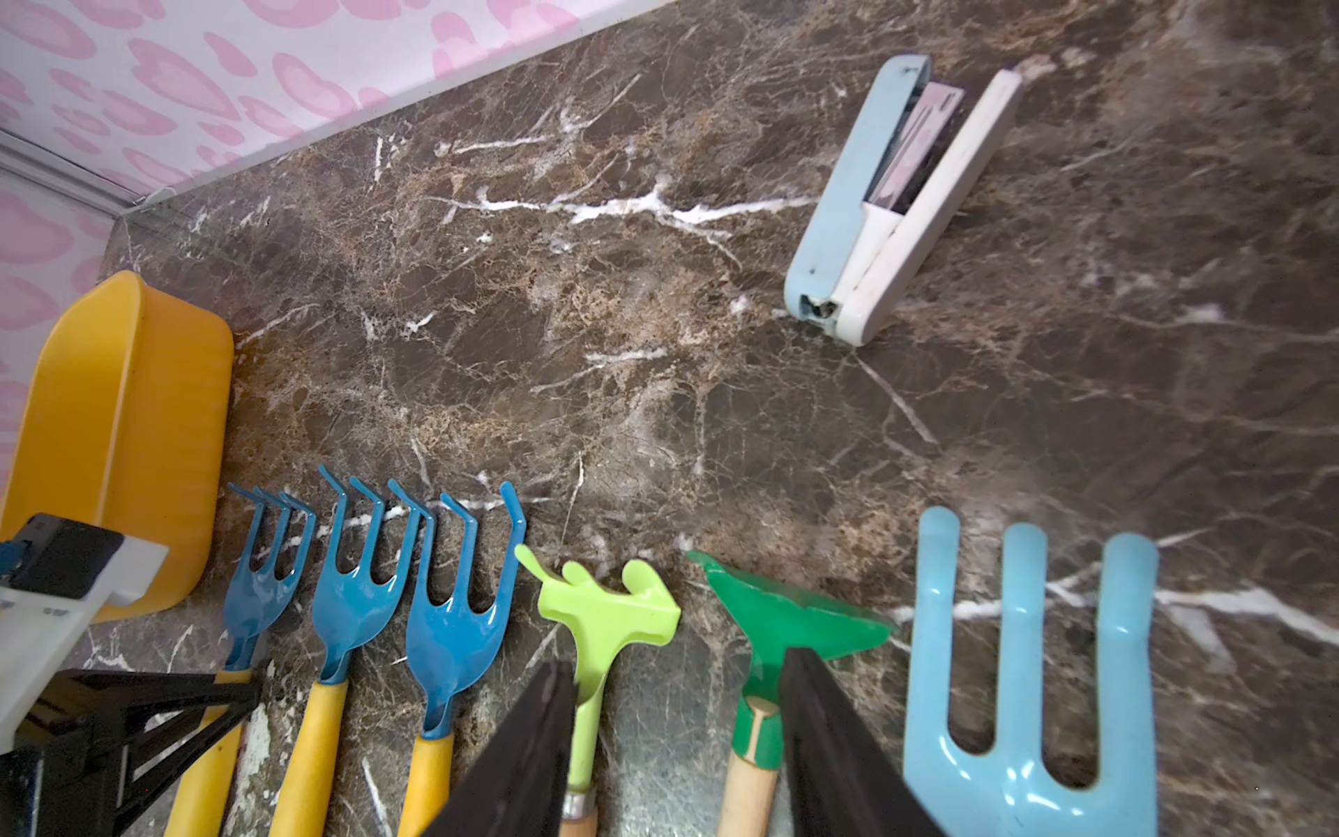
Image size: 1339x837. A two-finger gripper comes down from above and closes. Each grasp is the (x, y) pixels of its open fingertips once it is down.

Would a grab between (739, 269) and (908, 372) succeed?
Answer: No

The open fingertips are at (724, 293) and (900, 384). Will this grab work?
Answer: No

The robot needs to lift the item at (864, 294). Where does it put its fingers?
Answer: [[813, 190], [964, 252]]

